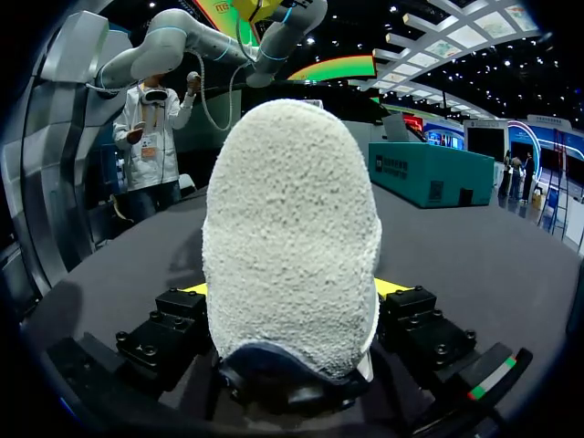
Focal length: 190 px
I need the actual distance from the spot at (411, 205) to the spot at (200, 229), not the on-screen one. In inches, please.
17.0 inches
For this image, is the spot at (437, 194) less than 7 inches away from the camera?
No
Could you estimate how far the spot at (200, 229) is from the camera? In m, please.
0.297 meters
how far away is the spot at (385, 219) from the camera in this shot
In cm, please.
31.1 centimeters
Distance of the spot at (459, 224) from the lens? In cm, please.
26.2 centimeters
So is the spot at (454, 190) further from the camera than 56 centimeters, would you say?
No
